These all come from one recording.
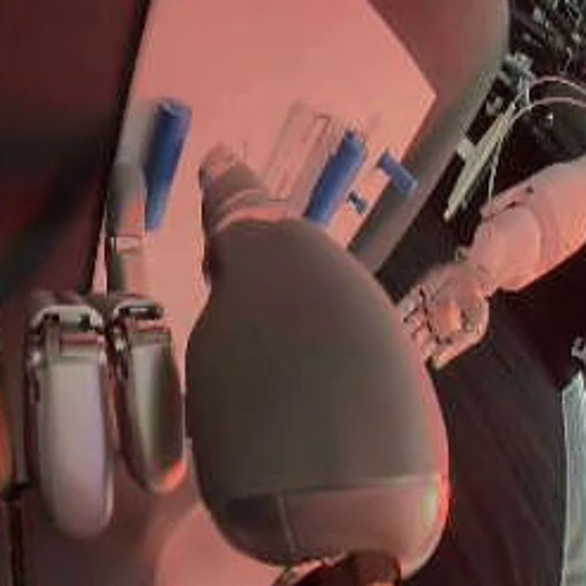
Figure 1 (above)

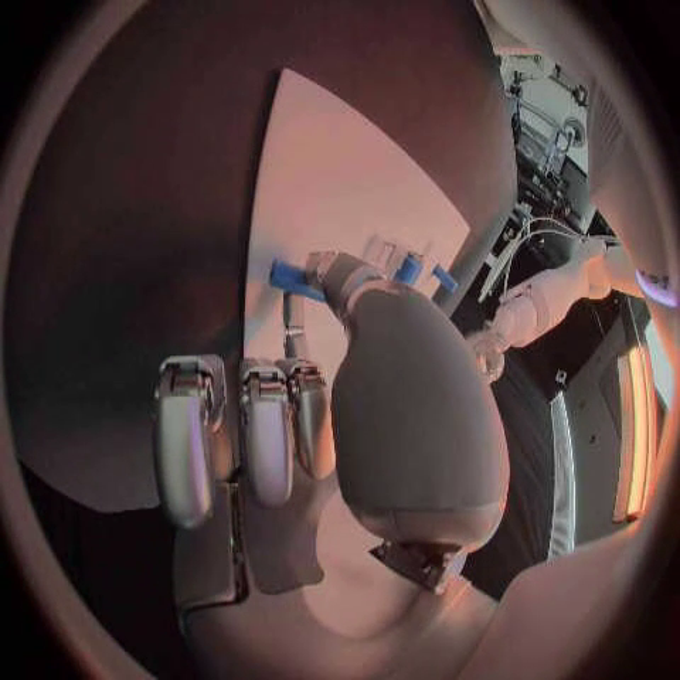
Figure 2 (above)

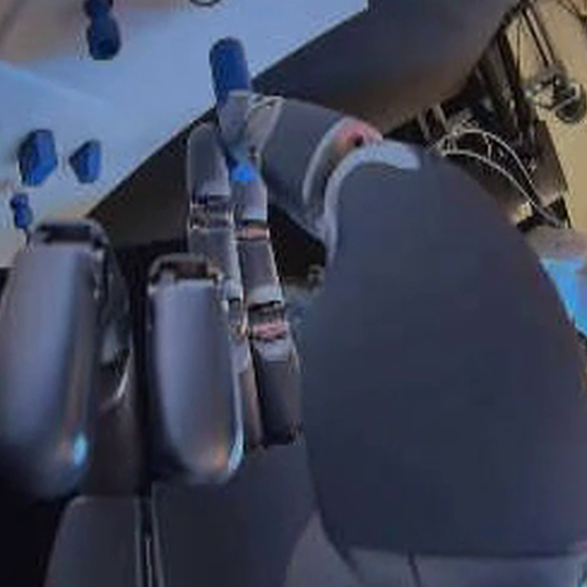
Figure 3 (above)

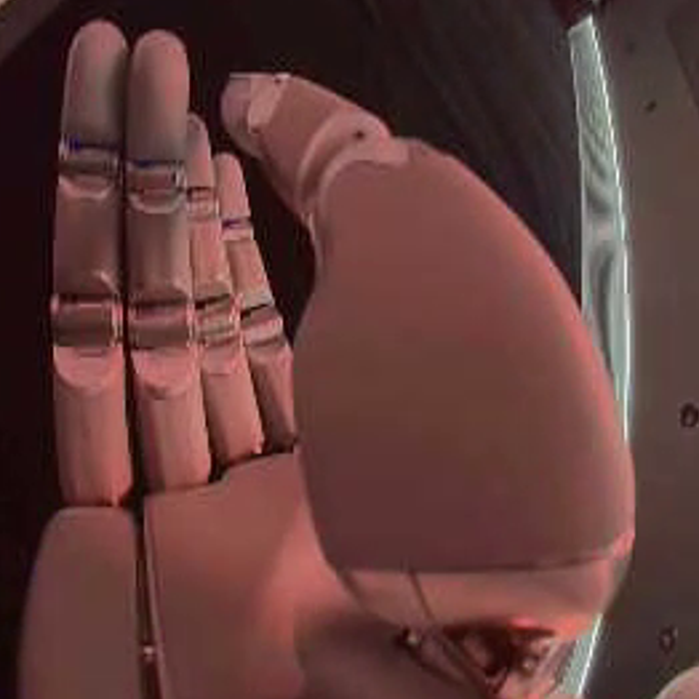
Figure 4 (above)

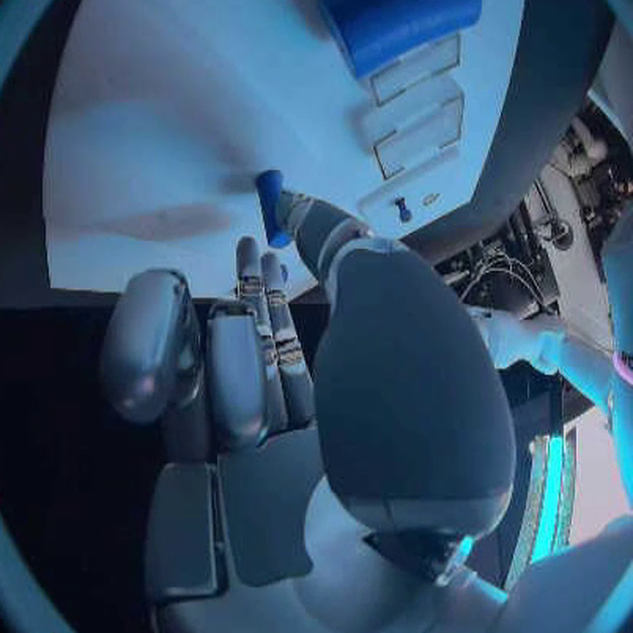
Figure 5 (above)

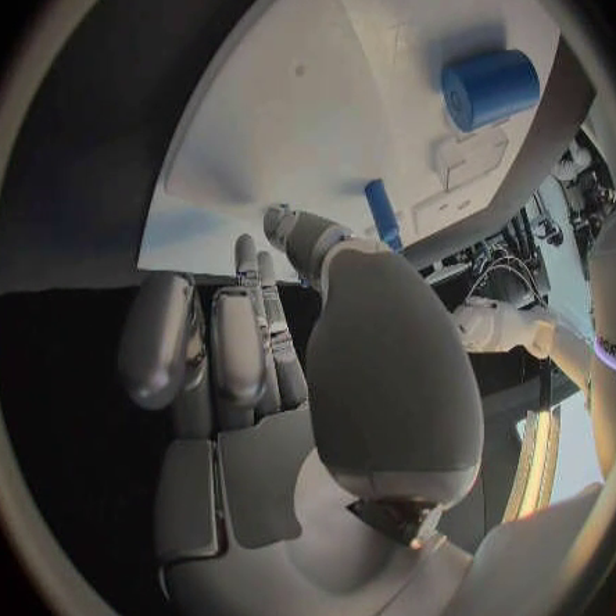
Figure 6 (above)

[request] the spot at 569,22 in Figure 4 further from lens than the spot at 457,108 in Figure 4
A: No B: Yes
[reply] B
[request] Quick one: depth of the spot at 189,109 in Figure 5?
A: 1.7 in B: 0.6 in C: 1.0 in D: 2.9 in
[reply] D
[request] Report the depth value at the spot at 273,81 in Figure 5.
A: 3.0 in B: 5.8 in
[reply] A
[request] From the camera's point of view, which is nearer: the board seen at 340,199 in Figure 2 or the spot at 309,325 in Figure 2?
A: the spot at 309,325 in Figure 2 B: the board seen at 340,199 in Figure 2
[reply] B
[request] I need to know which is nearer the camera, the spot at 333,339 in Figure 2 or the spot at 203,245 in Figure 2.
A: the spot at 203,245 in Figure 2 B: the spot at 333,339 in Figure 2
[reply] A
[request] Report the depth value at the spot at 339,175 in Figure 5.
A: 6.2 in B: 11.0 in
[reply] A
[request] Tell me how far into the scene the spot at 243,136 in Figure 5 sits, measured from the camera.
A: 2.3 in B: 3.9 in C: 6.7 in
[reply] B
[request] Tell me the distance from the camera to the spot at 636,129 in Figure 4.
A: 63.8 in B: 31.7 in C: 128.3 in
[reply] A
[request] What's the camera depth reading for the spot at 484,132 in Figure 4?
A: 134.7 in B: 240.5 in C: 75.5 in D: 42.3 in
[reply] D
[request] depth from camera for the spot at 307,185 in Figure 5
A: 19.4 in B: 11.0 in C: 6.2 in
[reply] C
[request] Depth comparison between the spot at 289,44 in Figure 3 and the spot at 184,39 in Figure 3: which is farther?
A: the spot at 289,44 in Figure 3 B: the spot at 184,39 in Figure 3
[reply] A
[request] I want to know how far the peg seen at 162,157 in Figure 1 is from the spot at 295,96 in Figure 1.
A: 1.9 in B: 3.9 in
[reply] B
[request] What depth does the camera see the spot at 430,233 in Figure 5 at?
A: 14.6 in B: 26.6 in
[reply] A
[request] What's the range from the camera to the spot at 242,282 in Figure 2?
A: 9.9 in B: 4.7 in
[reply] B
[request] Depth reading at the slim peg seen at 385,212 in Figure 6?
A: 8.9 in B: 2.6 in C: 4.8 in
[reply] C
